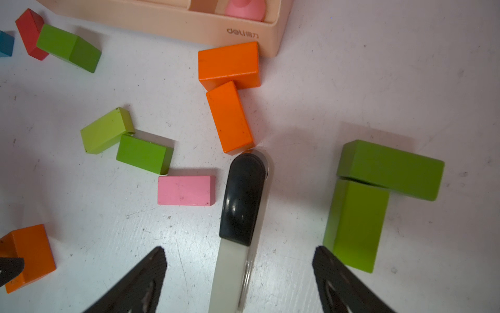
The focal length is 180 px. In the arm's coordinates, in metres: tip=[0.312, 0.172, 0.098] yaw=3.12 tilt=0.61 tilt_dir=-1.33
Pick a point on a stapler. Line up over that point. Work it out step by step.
Stapler: pixel (243, 195)
Going straight down, the gripper lands at: (251, 236)
Error right in the picture ~ -0.006 m
Error up in the picture ~ 0.027 m
Picture right, in the arm's axes = (cos(yaw), sin(yaw)) = (cos(3.12), sin(3.12)) = (-1.000, 0.022)
Picture up, in the arm's axes = (-sin(yaw), cos(yaw)) = (-0.022, -1.000)
Move = error right * picture right + error up * picture up = -0.006 * (-1.000, 0.022) + 0.027 * (-0.022, -1.000) = (0.005, -0.027) m
Target = tip + move = (0.312, 0.172) + (0.005, -0.027) = (0.317, 0.145) m
Length of the move = sqrt(0.005**2 + (-0.027)**2) = 0.027 m
Lined up already (within 0.02 m)? 0.027 >= 0.02, so no
